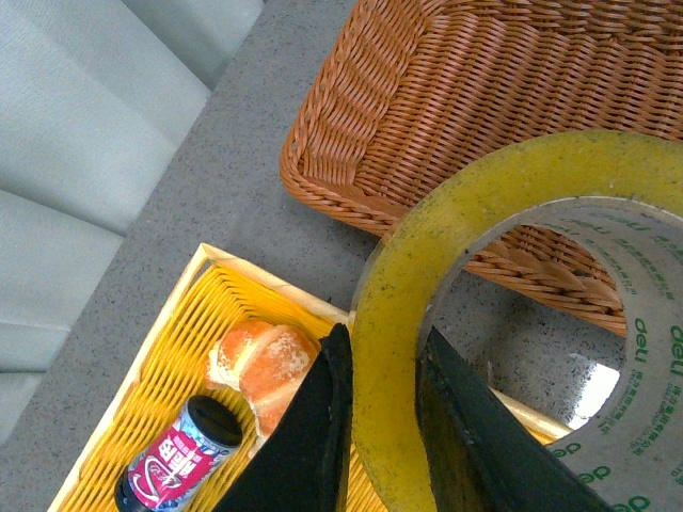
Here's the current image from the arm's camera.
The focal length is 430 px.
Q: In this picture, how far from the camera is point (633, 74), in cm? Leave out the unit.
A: 29.1
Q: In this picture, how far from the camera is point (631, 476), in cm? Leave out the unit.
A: 11.7
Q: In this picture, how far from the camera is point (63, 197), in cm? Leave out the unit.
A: 35.3
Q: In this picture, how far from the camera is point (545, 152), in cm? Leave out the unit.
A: 9.3
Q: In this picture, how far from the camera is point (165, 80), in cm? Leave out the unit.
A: 38.9
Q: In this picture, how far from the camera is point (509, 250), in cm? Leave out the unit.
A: 26.4
